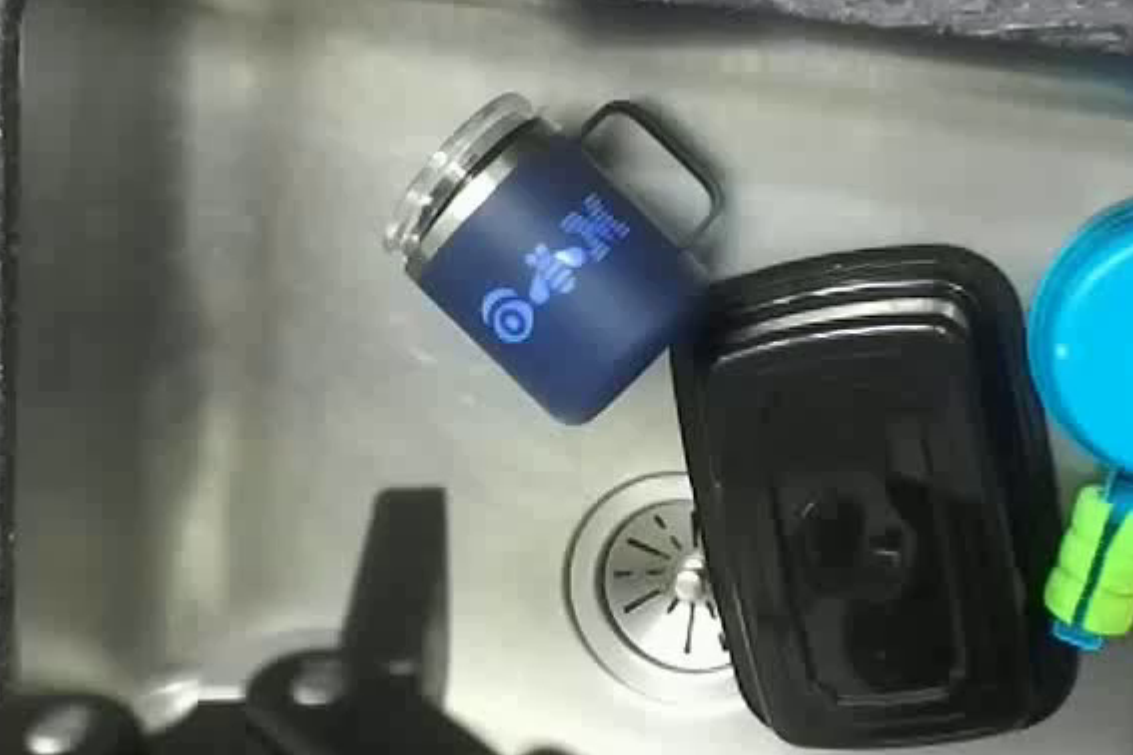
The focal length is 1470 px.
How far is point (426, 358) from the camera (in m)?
0.692
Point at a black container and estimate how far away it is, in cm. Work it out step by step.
Location: (862, 416)
Endpoints: (832, 257), (920, 742)
Size in pixels = √((920 - 832)² + (742 - 257)²) = 493 px
Actual size ≈ 21.7 cm
Depth = focal length · actual size / size in pixels = 1470 · 21.7 / 493 = 64.7 cm
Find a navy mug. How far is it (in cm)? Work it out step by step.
Location: (542, 256)
Endpoints: (460, 128), (677, 338)
Size in pixels = √((677 - 460)² + (338 - 128)²) = 302 px
Actual size ≈ 12.0 cm
Depth = focal length · actual size / size in pixels = 1470 · 12.0 / 302 = 58.4 cm
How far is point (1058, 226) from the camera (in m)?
0.607
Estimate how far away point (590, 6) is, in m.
0.628
